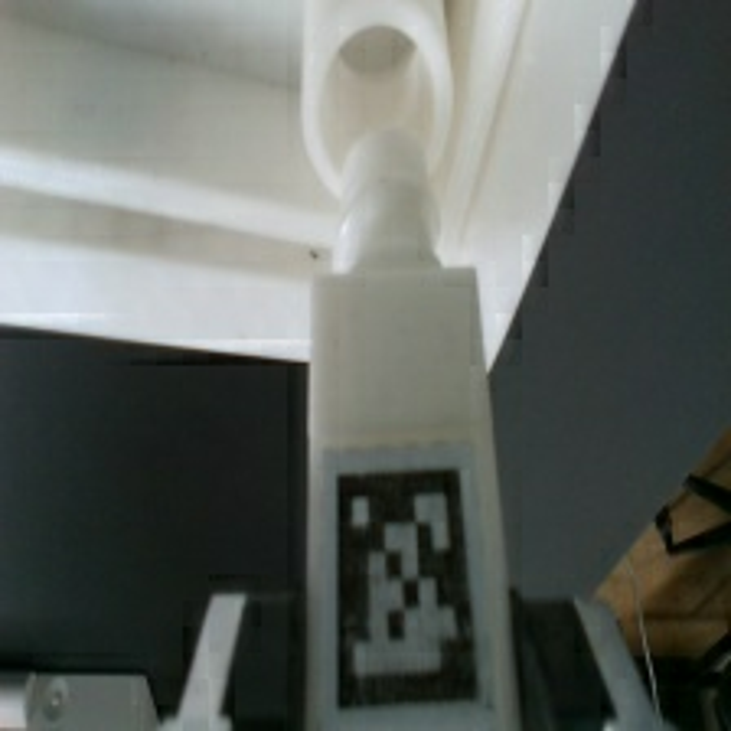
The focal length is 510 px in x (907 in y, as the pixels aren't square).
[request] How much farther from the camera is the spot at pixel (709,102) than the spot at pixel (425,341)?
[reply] 2.9 inches.
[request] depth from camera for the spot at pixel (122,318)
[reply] 5.4 inches.
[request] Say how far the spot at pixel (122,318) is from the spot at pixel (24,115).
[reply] 1.4 inches.
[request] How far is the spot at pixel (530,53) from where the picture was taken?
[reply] 4.2 inches.
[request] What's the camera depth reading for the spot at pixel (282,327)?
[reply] 5.7 inches.
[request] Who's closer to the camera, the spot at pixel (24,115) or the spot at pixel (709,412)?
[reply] The spot at pixel (24,115).
